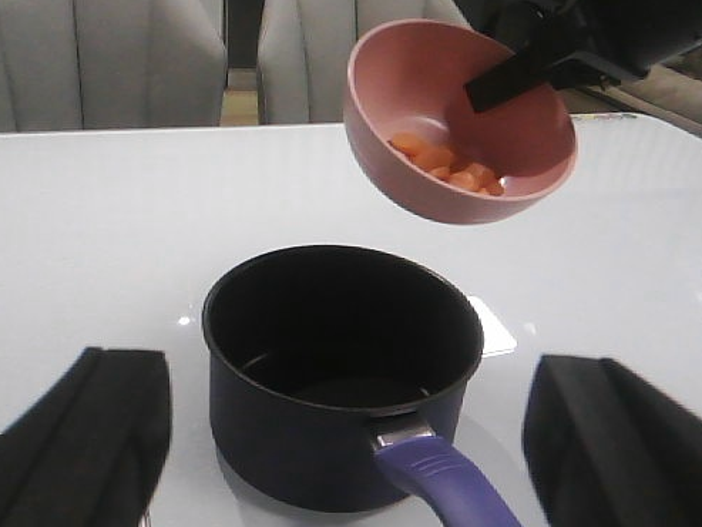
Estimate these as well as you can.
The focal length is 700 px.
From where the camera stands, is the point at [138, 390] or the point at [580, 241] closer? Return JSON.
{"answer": "point at [138, 390]"}
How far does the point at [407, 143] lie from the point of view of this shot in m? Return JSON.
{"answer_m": 0.402}
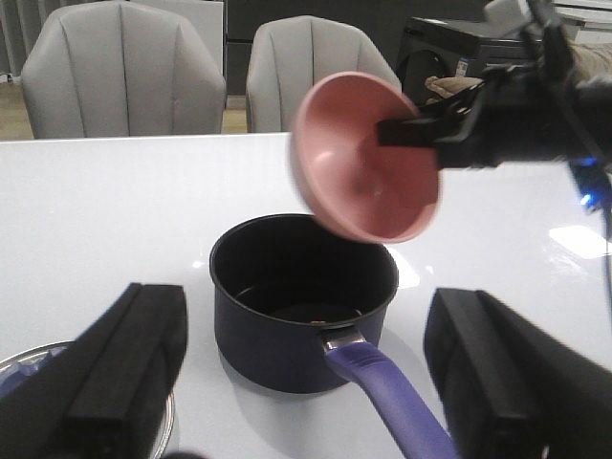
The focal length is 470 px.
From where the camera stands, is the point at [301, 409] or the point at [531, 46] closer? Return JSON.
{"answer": "point at [531, 46]"}
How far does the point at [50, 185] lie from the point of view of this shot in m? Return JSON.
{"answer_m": 0.671}
